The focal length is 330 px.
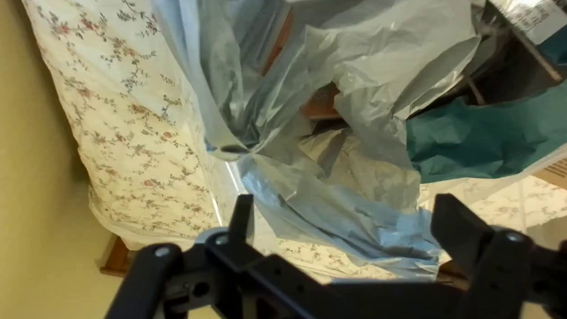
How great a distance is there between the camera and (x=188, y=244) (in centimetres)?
154.4

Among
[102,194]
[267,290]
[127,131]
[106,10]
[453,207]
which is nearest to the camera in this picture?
[267,290]

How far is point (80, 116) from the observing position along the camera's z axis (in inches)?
33.53

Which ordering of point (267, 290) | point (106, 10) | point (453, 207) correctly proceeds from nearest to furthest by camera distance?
point (267, 290) → point (453, 207) → point (106, 10)

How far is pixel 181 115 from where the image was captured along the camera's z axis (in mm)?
824

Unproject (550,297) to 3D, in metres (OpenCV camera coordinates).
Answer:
(0.090, 0.047, 0.113)

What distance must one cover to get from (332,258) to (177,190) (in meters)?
0.80

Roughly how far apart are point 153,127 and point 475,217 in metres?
0.85

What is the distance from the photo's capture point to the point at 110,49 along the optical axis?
670mm

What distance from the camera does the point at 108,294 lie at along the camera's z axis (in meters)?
1.75

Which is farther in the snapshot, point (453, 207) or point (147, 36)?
point (147, 36)

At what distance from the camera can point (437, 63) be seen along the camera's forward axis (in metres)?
0.32

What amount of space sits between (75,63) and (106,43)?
104 millimetres

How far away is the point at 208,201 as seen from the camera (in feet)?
3.95

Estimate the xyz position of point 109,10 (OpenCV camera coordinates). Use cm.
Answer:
(-30.8, -26.3, 59.4)

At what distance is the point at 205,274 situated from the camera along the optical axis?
0.365 feet

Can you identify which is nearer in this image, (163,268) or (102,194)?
(163,268)

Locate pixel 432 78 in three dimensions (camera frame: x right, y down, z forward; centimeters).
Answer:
(14.5, -7.9, 32.8)

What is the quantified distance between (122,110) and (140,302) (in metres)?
0.83

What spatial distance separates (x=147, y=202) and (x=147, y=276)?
4.122 feet

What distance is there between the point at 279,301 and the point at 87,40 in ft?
2.41

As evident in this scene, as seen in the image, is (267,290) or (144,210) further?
(144,210)

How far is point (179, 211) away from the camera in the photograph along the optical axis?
1.30m
